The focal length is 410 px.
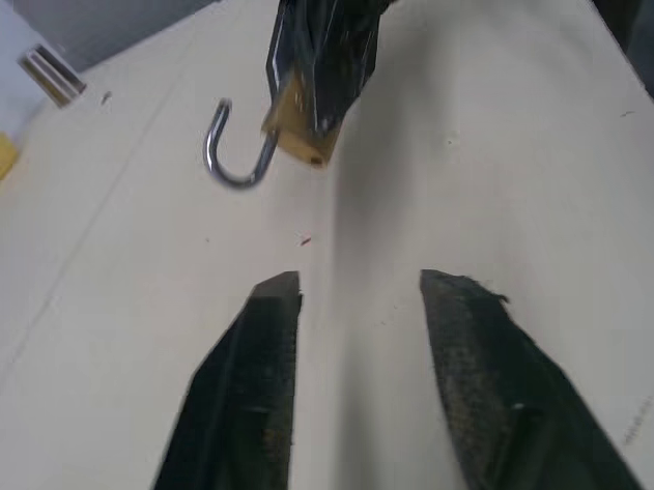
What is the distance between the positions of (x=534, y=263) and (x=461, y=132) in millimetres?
89

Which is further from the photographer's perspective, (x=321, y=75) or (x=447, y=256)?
(x=447, y=256)

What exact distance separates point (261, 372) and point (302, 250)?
0.16 m

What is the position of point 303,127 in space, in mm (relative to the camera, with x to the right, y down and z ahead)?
(-8, -40, 138)

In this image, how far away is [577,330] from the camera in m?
0.14

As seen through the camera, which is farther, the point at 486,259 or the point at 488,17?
the point at 488,17

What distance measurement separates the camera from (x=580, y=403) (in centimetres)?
6.3

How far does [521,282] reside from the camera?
6.10 inches

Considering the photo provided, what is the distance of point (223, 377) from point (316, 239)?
0.16 m

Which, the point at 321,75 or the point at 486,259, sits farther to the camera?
the point at 486,259

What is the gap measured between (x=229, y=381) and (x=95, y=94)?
2.341 feet

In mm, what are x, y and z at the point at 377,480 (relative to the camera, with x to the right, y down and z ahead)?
(17, 81, 138)

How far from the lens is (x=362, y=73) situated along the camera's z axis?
0.444 feet

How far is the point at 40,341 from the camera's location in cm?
30.4

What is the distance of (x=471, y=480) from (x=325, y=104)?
0.367 ft

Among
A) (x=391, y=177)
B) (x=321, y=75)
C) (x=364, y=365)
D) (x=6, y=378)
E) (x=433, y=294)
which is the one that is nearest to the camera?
(x=433, y=294)

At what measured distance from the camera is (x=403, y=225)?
0.655 feet

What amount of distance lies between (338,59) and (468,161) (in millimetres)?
103

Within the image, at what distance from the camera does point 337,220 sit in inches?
8.78

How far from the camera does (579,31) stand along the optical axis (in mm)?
220

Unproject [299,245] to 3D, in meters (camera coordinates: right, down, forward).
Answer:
(-0.015, 0.000, 0.226)

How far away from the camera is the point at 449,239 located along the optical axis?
7.15 inches

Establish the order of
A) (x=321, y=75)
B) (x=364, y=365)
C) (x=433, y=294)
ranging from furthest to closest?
(x=364, y=365) → (x=321, y=75) → (x=433, y=294)
